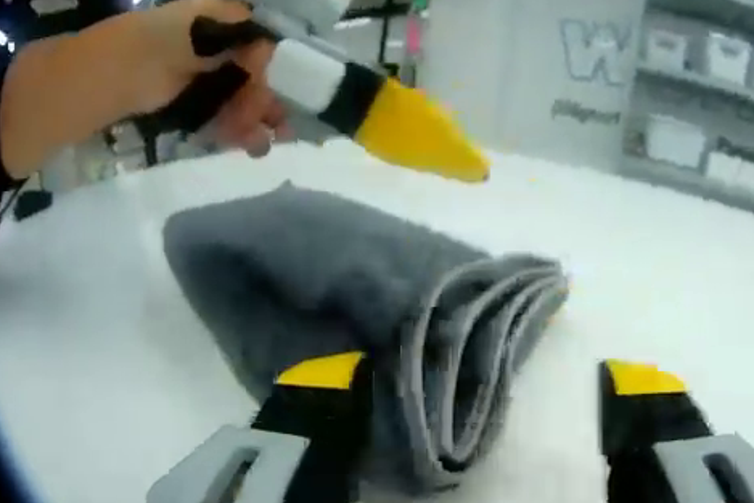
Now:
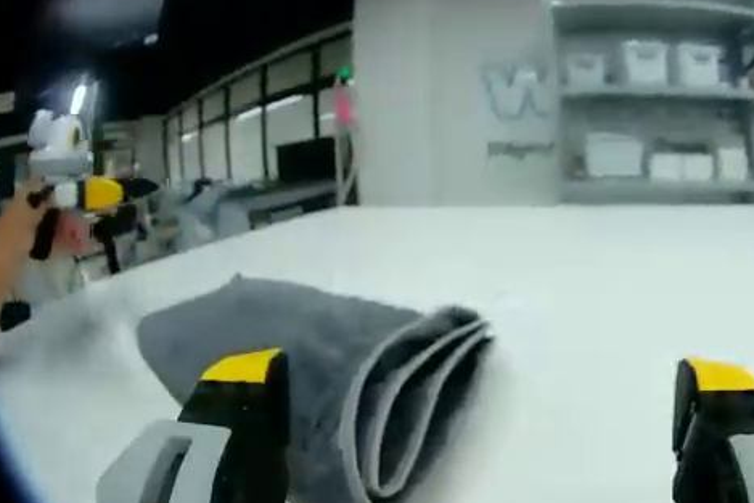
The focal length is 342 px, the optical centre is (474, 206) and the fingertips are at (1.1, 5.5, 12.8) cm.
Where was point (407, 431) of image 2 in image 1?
[475, 381]
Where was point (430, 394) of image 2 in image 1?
[496, 341]
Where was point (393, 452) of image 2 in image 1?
[462, 405]
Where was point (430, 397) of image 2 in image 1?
[496, 345]
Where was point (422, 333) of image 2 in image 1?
[490, 276]
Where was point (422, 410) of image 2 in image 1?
[489, 358]
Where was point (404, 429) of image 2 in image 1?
[472, 378]
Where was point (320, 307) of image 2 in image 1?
[381, 231]
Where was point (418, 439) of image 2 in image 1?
[488, 391]
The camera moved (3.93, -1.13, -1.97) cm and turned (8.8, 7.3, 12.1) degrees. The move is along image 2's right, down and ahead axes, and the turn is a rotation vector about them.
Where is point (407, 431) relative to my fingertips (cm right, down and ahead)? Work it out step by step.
Same point in image 1: (475, 381)
Lens distortion: too large to triangulate
Depth by eye ≈ 14.5 cm
Right of the camera ≈ -3.4 cm
Down from the camera ≈ 11.5 cm
From the fingertips = (right, down, depth) - fingertips = (-3.4, 11.5, 14.5) - (1.1, 5.5, 12.8) = (-4.5, 6.0, 1.7) cm
Would closing now pinch that exact spot? no
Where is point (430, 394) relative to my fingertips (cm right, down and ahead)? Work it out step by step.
Same point in image 1: (496, 341)
Lens distortion: too large to triangulate
Depth by eye ≈ 16.7 cm
Right of the camera ≈ -2.4 cm
Down from the camera ≈ 10.3 cm
From the fingertips = (right, down, depth) - fingertips = (-2.4, 10.3, 16.7) - (1.1, 5.5, 12.8) = (-3.5, 4.8, 3.9) cm
Would closing now pinch that exact spot? no
